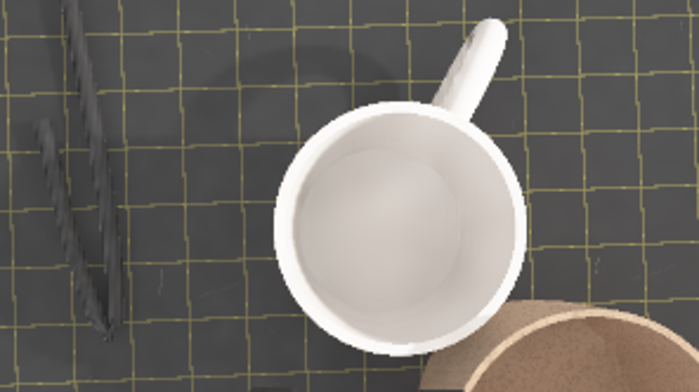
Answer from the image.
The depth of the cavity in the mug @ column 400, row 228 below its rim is 6 centimetres.
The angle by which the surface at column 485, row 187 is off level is 86°.
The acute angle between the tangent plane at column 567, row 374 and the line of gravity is 90°.
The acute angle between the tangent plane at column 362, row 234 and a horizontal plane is 0°.
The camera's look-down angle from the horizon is 85°.
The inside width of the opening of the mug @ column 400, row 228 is 7 centimetres.
